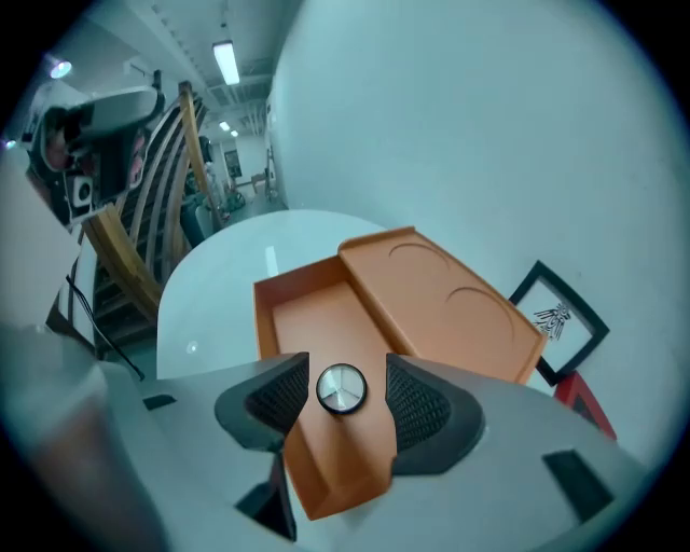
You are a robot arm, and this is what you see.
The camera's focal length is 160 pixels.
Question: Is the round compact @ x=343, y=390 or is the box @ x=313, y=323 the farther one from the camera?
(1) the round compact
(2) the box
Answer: (2) the box

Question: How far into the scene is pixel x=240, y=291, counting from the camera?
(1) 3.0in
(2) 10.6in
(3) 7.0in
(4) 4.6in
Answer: (2) 10.6in

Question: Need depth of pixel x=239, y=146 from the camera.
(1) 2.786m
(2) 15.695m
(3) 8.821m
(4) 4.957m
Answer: (1) 2.786m

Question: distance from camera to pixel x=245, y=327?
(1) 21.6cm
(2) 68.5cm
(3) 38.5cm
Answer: (1) 21.6cm

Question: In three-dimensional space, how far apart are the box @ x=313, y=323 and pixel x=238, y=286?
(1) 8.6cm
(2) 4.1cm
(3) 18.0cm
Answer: (3) 18.0cm

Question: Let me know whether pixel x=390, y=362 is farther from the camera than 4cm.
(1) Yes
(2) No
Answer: (1) Yes

